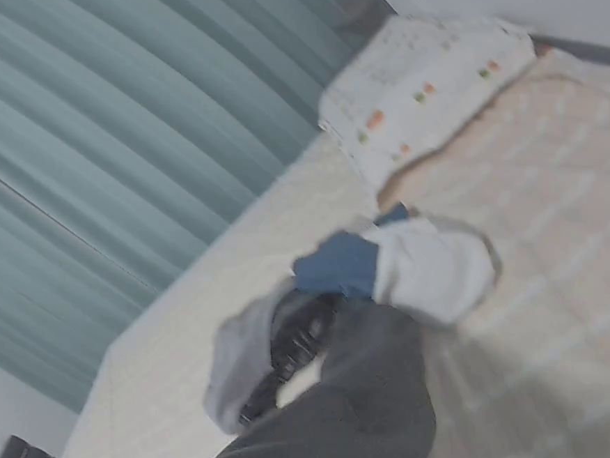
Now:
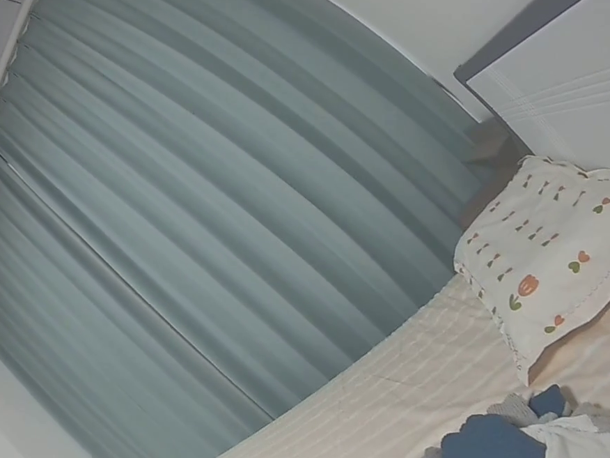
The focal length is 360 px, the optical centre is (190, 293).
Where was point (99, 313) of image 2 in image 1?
out of view
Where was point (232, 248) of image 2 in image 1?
[103, 127]
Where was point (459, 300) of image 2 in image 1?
[322, 153]
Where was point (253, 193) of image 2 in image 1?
[120, 67]
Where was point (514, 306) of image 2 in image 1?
[362, 139]
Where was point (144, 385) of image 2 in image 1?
[36, 283]
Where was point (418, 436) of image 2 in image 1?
[282, 274]
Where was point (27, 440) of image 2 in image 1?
out of view
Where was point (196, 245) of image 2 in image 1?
[66, 128]
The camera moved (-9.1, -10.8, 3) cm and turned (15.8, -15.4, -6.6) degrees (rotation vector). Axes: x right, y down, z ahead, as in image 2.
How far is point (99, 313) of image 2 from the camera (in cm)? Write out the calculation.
Match in image 1: out of view, so can't triangulate
Estimated depth ≈ 223.2 cm
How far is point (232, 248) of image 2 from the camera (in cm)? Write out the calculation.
Match in image 1: (103, 127)
Lens distortion: too large to triangulate
Estimated depth ≈ 171.1 cm
